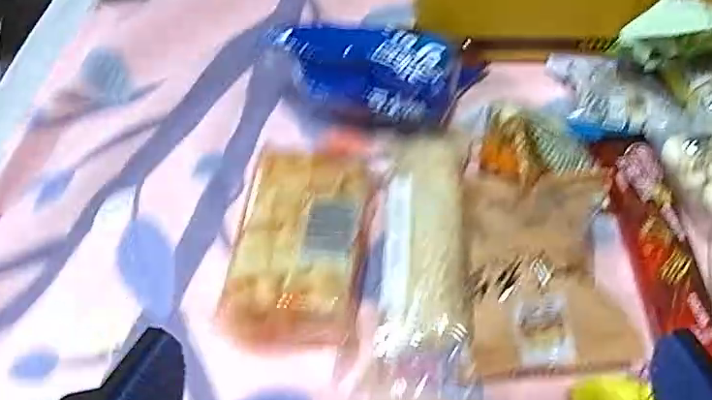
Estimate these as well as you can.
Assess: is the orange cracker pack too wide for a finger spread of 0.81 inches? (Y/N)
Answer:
Y.
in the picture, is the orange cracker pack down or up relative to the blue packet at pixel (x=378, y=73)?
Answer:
Down.
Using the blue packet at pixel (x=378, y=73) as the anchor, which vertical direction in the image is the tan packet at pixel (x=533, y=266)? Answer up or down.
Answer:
Down.
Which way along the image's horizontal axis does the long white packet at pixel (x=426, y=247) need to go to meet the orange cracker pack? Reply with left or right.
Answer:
Left.
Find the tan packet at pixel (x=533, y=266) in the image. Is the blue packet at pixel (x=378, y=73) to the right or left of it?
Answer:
Left.
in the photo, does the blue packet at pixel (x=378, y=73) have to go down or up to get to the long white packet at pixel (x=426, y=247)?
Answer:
Down.
